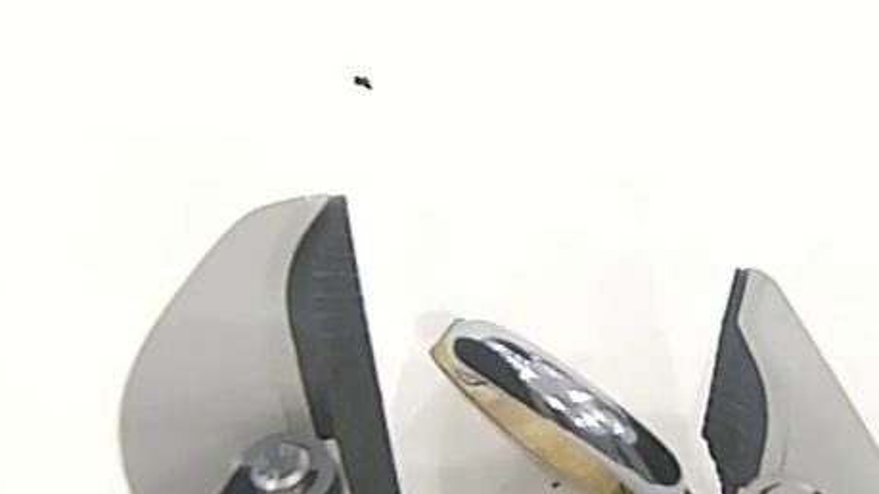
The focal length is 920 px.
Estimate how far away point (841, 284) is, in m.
0.174
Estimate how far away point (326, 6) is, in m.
0.183
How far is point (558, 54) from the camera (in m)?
0.182
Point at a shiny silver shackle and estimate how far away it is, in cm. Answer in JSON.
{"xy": [571, 406], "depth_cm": 13.7}
